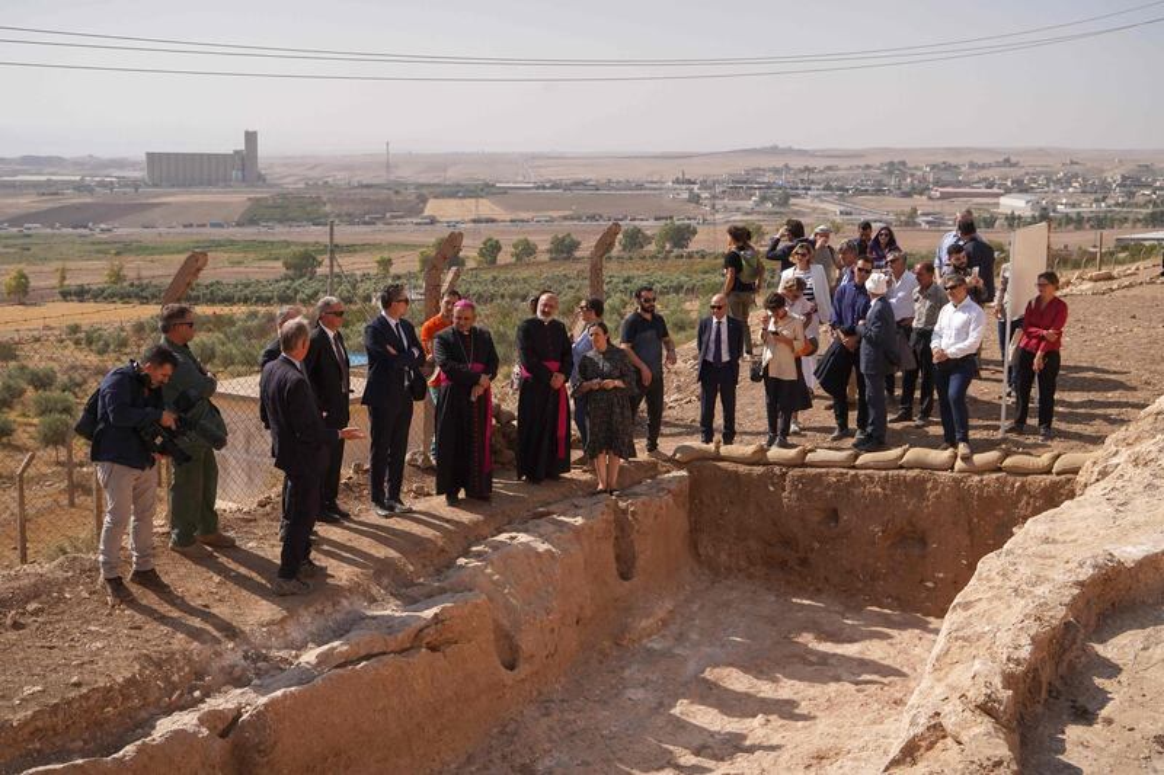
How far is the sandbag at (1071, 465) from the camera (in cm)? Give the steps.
Opposite edges: (1051, 471), (1092, 453)
Actual span ≈ 35.7 cm
Span in the image = √((1092 − 1051)² + (471 − 453)²) = 45 px
Focal length ≈ 1280 px
Distance from the camera = focal length × actual span ÷ span in the image = 1280 × 35.7 ÷ 45 = 1015.5 cm
